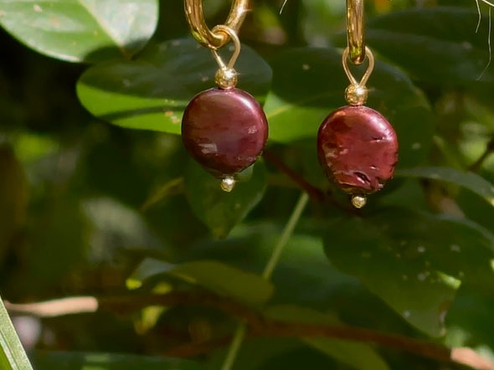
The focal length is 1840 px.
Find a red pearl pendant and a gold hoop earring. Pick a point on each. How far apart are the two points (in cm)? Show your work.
Red pearl pendant: pixel (358, 149), depth ≈ 24.9 cm
Gold hoop earring: pixel (223, 105), depth ≈ 25.0 cm
Offset in the image plane ≈ 1.9 cm
Depth offset = 25.0 − 24.9 = 0.1 cm
Straight-line distance = √(offset in the image plane² + depth offset²) = √(1.9² + 0.1²) = 1.9 cm
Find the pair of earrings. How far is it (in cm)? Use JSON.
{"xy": [242, 115], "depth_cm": 25.0}
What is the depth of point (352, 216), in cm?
32.8
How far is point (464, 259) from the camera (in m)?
0.32
